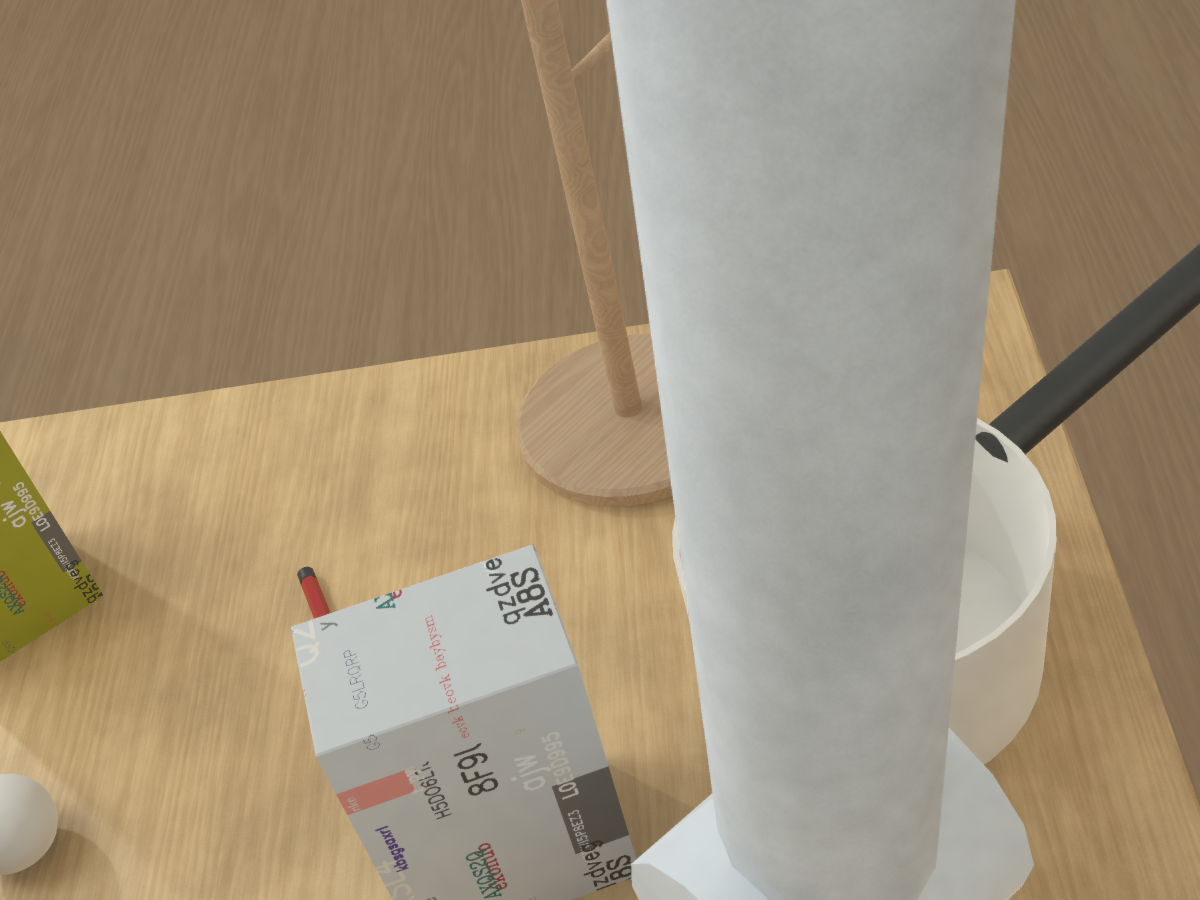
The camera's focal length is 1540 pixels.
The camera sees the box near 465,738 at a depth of 593mm.
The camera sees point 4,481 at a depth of 798mm.
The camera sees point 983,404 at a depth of 863mm.
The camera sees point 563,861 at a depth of 669mm.
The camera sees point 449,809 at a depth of 620mm.
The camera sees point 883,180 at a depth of 283mm.
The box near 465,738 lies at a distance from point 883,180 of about 364mm.
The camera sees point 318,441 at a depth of 936mm.
